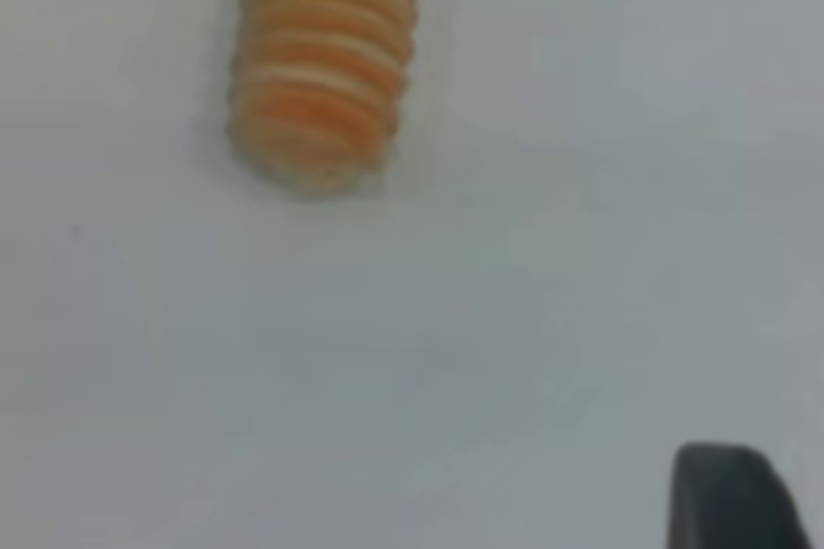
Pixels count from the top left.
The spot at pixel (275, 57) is 1.6 inches above the table.
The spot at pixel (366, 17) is 1.6 inches above the table.
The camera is 16.4 inches above the table.
